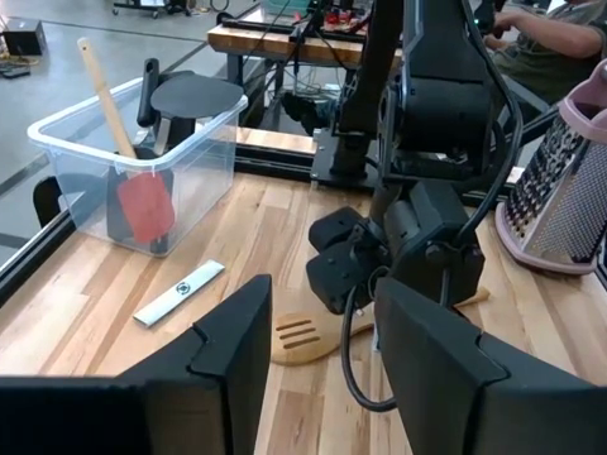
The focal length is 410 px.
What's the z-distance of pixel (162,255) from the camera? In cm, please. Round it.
53 centimeters

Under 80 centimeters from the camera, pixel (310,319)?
Yes

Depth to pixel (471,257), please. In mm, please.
264 millimeters

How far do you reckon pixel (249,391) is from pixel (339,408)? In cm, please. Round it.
34 centimeters

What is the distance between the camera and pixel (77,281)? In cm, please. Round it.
48 centimeters

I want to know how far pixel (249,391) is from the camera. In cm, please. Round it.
8 centimeters

